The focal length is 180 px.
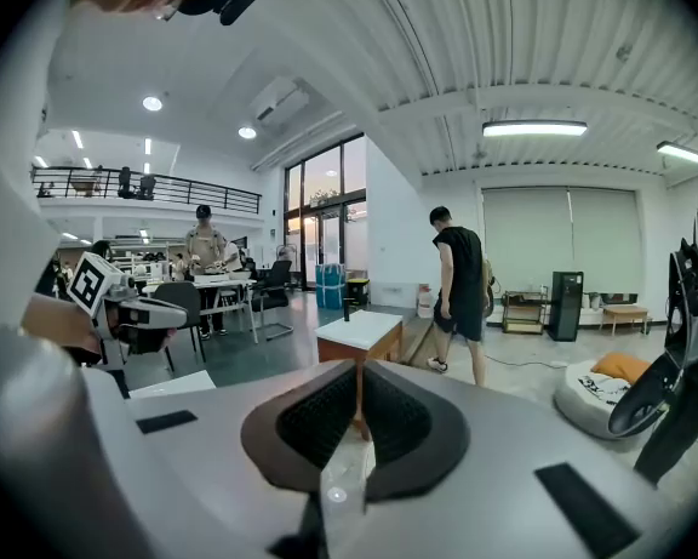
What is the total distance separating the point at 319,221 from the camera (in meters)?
5.062

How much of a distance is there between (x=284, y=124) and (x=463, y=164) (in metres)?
5.005

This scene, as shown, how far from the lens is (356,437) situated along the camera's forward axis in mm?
1081

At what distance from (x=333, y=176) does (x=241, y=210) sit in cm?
368.8

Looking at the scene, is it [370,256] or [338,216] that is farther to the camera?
[338,216]

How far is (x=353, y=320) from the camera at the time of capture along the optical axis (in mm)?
1372

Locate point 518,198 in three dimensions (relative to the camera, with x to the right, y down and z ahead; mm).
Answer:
(2851, -1381, 2235)

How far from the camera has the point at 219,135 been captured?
415.9cm

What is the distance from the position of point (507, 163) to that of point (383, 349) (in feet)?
11.639

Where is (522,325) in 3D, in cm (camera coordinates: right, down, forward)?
(274.8, 76.2, 217.7)

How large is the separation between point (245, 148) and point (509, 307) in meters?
8.468

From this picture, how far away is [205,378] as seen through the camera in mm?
614

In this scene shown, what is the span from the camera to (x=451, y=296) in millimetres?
1308

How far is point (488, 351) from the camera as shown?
76.16 inches

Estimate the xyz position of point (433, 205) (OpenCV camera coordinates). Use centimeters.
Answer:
(155.3, -137.8, 306.4)

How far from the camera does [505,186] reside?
7.492 ft

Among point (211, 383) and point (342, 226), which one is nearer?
point (211, 383)

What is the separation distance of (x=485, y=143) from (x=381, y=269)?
288.1cm

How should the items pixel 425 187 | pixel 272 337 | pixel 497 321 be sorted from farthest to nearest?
pixel 425 187, pixel 497 321, pixel 272 337

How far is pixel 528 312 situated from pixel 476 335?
2.134 meters

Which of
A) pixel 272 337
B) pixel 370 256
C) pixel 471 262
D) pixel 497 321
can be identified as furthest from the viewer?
pixel 370 256

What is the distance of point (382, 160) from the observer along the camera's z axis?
3519 mm

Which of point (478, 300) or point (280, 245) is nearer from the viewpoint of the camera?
point (478, 300)
